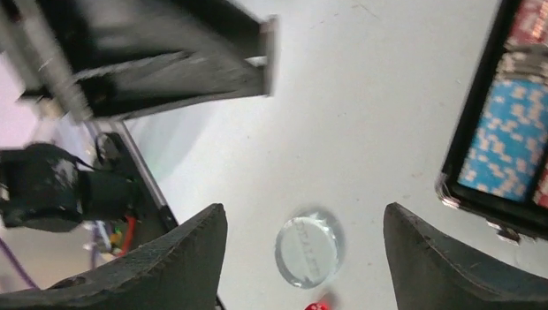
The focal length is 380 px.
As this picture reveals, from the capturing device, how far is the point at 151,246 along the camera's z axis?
3.95 inches

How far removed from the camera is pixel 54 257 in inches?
24.89

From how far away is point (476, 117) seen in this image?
237 millimetres

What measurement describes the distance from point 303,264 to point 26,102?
0.803ft

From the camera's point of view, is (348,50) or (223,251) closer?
(223,251)

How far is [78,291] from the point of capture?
0.067m

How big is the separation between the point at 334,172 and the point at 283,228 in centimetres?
7.2

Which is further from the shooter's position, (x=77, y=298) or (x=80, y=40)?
(x=80, y=40)

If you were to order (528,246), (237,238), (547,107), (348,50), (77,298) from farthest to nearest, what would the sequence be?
1. (237,238)
2. (348,50)
3. (528,246)
4. (547,107)
5. (77,298)

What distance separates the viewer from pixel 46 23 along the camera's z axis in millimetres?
150

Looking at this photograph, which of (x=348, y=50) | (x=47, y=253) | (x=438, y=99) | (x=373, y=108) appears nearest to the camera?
(x=438, y=99)

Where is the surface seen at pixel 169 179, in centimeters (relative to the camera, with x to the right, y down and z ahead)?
(-12.7, 3.1, 47.8)

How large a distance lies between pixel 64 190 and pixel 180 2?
0.991ft

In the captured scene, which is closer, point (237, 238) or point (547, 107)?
point (547, 107)

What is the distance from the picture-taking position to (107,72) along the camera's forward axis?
167 millimetres

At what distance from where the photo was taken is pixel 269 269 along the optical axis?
365 mm

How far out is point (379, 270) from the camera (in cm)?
29.6

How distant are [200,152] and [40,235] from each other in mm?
407

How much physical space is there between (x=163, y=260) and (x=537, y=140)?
0.703 feet

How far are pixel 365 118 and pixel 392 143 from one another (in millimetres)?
34

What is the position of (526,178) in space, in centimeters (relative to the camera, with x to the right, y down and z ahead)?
(14.7, 1.4, 20.9)

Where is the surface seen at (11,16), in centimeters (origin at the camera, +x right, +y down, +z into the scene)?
(-9.9, -5.2, 15.3)

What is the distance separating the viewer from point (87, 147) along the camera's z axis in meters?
0.607
